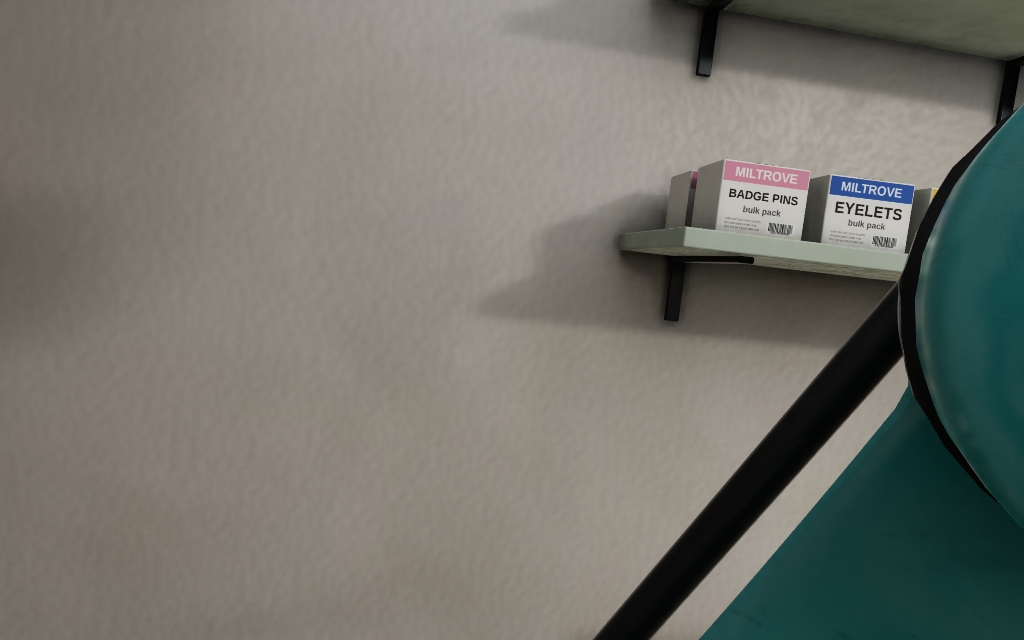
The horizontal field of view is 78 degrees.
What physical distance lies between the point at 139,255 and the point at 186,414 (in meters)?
0.186

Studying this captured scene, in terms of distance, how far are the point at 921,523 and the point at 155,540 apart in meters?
0.807

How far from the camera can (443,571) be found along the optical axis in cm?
78.7

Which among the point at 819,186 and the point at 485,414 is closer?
the point at 819,186

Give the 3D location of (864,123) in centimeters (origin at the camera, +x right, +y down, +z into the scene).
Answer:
(45.0, -25.1, 80.7)

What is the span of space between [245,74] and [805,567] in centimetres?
73.5

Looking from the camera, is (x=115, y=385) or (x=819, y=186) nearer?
(x=819, y=186)

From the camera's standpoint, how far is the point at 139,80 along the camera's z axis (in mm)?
684

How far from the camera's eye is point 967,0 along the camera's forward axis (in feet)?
2.219

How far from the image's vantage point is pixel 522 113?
2.445ft

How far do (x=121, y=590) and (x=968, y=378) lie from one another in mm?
880

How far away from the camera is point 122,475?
2.370ft

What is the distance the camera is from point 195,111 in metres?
0.695

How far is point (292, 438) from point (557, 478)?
0.326 metres

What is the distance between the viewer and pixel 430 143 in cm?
73.4

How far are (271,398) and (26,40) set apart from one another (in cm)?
45.6

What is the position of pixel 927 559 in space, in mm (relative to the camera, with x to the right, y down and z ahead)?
(94, 54, 143)

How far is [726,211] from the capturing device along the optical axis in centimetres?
60.6

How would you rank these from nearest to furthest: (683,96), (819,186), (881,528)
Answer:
(881,528)
(819,186)
(683,96)

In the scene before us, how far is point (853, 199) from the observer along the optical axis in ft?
2.044

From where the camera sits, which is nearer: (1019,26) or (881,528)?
(881,528)

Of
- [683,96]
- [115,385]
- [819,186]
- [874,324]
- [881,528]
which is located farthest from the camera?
[683,96]

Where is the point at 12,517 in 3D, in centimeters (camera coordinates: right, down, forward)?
(-56.2, 22.2, 71.0)
